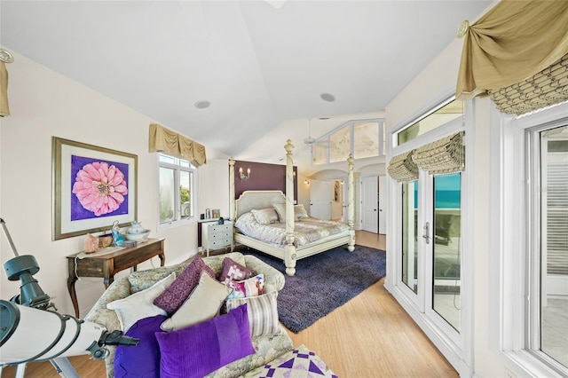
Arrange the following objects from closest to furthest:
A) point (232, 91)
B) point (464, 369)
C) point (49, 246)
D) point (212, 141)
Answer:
point (464, 369) → point (49, 246) → point (232, 91) → point (212, 141)

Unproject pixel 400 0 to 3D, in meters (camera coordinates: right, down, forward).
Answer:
(0.85, -1.37, 1.56)

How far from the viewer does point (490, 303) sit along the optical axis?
137cm

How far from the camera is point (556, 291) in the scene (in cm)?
122

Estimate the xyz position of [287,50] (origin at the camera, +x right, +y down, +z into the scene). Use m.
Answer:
(0.03, -1.53, 2.36)

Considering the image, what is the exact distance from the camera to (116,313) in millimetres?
1287

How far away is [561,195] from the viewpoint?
1.18 metres

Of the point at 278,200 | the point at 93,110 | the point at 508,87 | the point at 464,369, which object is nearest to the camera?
the point at 508,87

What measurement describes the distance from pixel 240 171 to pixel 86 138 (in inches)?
136

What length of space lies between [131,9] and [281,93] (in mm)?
1942

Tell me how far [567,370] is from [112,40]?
3.90m

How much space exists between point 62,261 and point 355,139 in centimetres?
569

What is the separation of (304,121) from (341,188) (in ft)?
17.8

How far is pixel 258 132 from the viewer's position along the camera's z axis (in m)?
4.59

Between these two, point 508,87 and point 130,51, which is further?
point 130,51

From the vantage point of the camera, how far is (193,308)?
4.57 feet

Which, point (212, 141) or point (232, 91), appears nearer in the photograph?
point (232, 91)

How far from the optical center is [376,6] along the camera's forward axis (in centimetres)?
165

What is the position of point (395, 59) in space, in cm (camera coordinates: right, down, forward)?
(107, -124, 205)

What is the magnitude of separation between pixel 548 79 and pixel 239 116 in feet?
11.8

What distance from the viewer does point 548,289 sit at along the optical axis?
4.09 ft

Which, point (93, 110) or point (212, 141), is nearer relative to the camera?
point (93, 110)

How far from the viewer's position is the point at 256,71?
9.64ft
